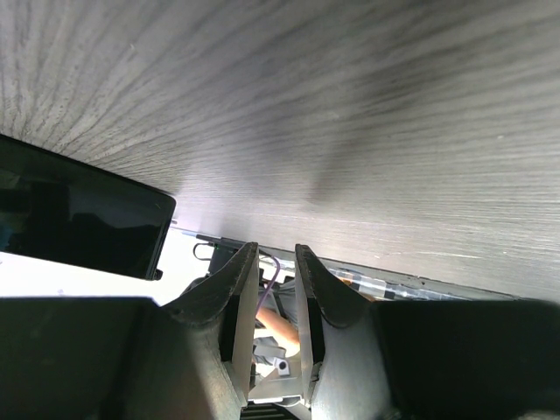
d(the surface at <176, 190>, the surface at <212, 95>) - 0.131 metres
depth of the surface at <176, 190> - 0.184 metres
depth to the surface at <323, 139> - 0.067 metres
